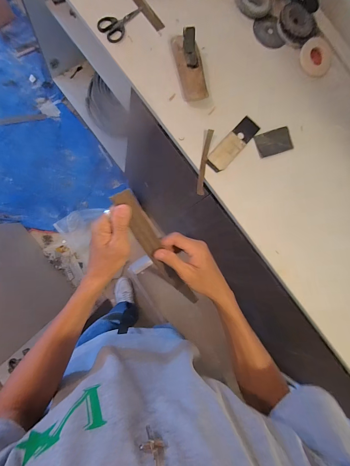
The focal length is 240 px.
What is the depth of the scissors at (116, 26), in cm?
58.4
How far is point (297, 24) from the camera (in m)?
0.632
